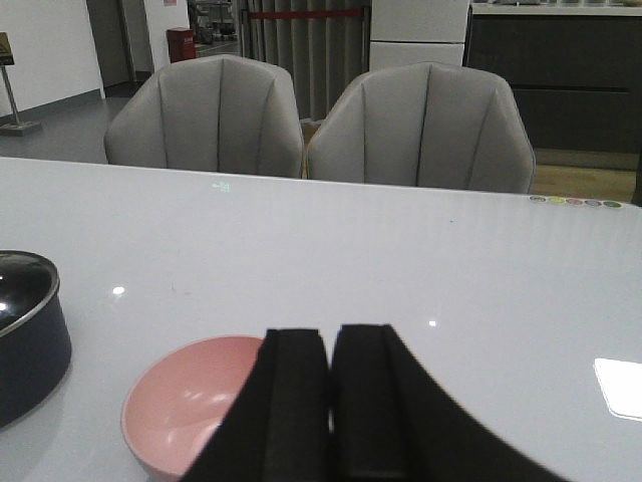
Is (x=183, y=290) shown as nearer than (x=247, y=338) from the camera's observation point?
No

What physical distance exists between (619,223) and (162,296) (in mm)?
654

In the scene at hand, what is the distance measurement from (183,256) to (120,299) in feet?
0.37

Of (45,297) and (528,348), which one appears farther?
(528,348)

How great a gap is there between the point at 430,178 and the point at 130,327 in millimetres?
796

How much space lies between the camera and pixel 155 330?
1.705ft

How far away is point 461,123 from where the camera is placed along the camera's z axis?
3.551 ft

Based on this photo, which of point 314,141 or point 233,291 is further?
point 314,141

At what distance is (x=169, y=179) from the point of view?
931mm

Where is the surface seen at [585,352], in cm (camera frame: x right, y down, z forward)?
(26.1, 12.0, 48.6)

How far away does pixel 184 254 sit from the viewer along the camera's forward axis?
2.202 ft

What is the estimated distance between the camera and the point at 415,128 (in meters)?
1.14

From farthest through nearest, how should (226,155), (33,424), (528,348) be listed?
(226,155), (528,348), (33,424)

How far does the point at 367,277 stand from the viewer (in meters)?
0.61

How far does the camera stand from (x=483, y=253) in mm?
664

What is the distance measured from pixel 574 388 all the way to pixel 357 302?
0.23 m

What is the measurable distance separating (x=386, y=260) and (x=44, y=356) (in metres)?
0.40

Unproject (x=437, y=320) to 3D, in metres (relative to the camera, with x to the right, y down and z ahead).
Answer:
(0.129, 0.098, 0.533)

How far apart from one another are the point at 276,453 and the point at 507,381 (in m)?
0.43

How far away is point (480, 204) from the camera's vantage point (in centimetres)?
80.5

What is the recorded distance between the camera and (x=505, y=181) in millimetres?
1005

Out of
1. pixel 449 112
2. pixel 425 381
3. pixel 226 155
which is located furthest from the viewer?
pixel 226 155

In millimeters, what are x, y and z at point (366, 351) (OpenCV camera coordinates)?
(10, 25, 102)
